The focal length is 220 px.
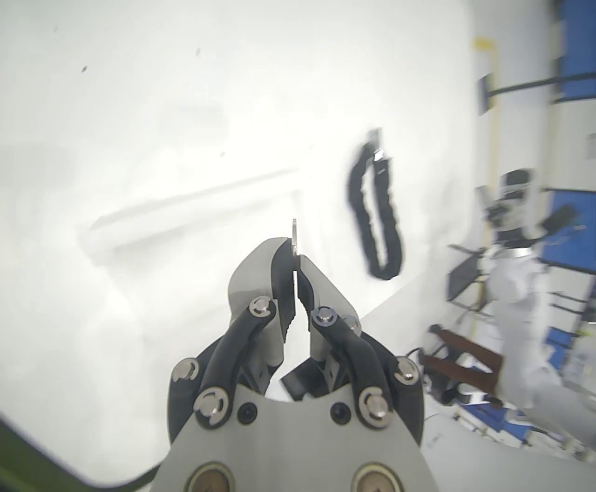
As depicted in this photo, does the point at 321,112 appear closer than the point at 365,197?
Yes

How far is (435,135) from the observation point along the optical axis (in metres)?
0.47

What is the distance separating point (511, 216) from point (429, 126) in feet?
0.81

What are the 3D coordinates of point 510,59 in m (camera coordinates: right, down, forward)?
(2.329, -2.064, 2.050)

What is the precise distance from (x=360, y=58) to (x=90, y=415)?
2.021ft

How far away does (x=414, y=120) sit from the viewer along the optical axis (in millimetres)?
422

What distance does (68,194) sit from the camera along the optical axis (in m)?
0.20

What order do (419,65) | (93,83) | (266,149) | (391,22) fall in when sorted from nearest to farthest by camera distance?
1. (93,83)
2. (266,149)
3. (391,22)
4. (419,65)

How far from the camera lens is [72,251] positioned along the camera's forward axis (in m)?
0.21

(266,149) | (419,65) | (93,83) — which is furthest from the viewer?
(419,65)

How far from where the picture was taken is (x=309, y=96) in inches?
11.88

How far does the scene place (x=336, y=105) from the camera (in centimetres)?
32.6

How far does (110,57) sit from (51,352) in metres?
0.30

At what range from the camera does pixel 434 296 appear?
2459 mm

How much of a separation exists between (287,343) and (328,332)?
33.9 cm

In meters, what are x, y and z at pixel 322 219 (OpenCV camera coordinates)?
(0.052, -0.055, 0.367)

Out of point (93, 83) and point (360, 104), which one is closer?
point (93, 83)

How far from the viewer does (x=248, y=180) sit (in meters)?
0.29

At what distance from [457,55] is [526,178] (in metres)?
0.31

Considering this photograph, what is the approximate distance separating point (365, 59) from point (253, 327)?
43.3 cm

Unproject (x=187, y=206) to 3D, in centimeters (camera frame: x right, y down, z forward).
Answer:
(-11.9, -5.4, 25.3)

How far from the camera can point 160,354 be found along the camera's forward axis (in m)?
0.28
